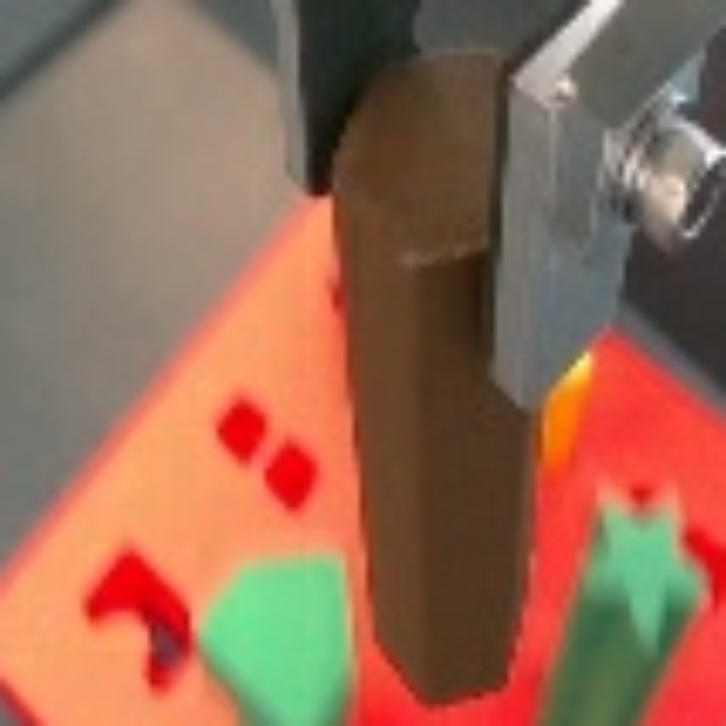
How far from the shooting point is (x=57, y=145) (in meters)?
0.544

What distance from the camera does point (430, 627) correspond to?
0.181m

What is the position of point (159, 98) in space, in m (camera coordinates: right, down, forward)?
(-0.105, -0.103, 0.559)

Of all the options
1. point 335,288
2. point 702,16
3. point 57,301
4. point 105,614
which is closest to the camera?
point 702,16

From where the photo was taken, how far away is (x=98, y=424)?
0.475 m

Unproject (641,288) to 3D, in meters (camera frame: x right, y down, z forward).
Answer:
(0.127, -0.025, 0.480)

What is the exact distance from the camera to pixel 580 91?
0.106m

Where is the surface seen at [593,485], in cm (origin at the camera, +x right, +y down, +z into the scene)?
(8.9, 3.6, 40.4)

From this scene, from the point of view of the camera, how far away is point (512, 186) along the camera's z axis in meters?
0.116

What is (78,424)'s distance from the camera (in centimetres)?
47.5

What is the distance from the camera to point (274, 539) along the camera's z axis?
39.5 centimetres

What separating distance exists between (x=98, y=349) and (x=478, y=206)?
381 mm

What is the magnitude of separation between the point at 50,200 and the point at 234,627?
1.006 feet

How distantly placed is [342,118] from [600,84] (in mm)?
50

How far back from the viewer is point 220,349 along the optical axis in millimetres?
430

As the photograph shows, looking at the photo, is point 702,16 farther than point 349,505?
No

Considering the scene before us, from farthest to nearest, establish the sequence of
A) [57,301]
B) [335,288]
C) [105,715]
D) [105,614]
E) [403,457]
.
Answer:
[57,301]
[335,288]
[105,614]
[105,715]
[403,457]

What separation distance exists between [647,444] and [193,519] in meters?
0.177

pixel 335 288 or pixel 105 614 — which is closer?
pixel 105 614

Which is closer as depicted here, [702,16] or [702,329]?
[702,16]

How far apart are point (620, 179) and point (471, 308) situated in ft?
0.107

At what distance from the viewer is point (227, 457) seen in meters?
0.409
